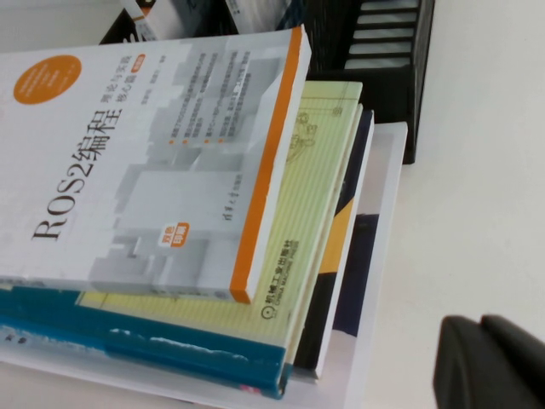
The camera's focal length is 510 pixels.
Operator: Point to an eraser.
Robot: eraser not found
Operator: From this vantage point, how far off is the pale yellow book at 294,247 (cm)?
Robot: roughly 26.6 cm
